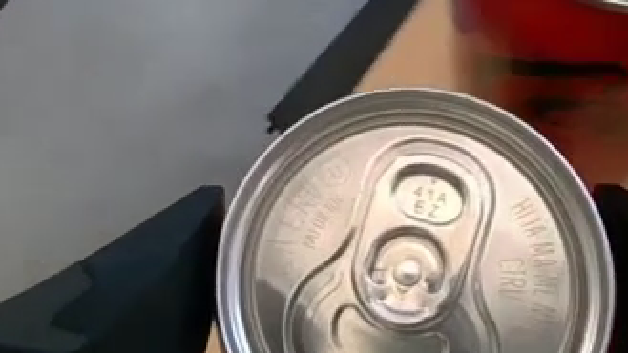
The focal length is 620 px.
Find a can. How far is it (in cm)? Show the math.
Location: (415, 260)
Opposite edges: (218, 273), (611, 273)
Apparent span = 611 − 218 = 393 px
True span ≈ 5.5 cm
Depth = focal length × true span ÷ apparent span = 620 × 5.5 ÷ 393 = 8.7 cm
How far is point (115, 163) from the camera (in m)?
1.314
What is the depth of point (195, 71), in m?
1.353
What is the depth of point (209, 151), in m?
1.288
